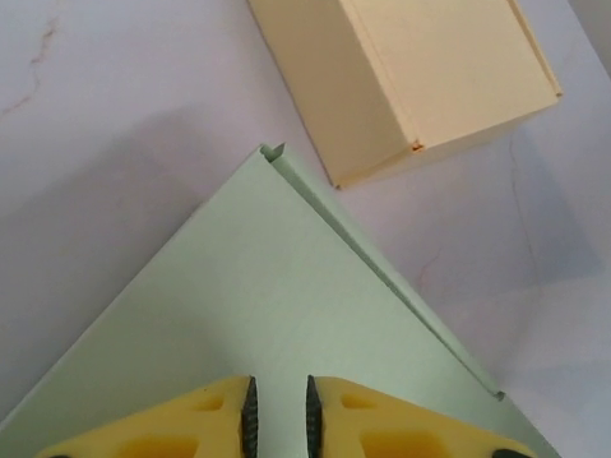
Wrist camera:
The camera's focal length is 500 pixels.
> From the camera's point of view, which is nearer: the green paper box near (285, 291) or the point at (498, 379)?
green paper box near (285, 291)
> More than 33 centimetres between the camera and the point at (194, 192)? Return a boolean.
false
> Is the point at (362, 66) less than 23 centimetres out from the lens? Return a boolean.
true
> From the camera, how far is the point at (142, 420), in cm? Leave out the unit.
7.3
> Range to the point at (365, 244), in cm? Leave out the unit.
13.5
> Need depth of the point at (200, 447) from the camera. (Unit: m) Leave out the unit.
0.066
